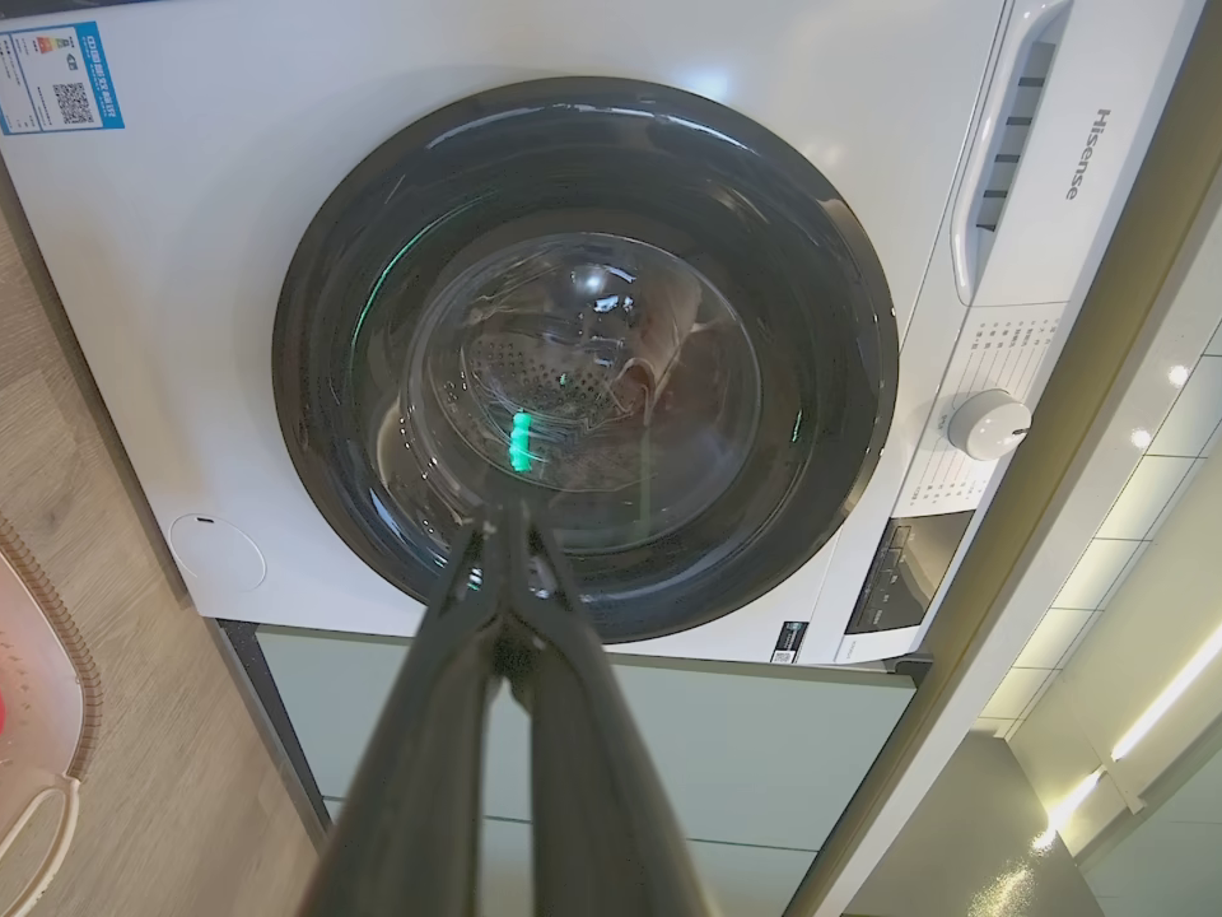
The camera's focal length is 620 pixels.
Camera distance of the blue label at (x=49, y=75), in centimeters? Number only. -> 43.6
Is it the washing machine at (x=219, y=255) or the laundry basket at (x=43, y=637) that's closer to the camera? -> laundry basket
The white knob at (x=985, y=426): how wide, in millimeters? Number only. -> 55
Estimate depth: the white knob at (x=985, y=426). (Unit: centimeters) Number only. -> 46.2
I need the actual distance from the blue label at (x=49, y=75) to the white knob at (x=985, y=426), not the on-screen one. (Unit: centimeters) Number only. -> 74.0
